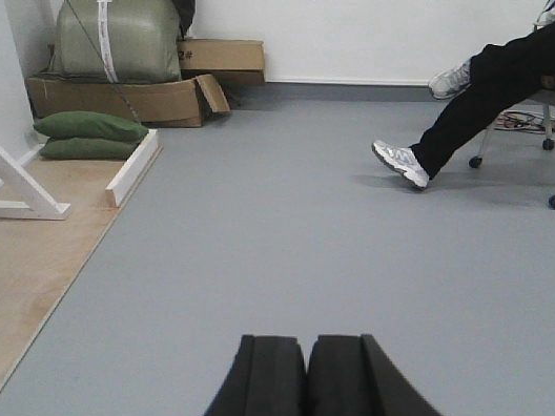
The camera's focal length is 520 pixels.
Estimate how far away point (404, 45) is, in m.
3.16
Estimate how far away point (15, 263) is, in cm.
171.0
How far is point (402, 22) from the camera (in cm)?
308.0
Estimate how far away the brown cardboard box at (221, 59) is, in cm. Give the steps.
Real size ≈ 22.8 cm
Edge pixels: (221, 40), (221, 82)
Apparent size = 82 − 40 = 42 px
Depth = focal length × real size ÷ apparent size = 520 × 22.8 ÷ 42 = 282.3 cm
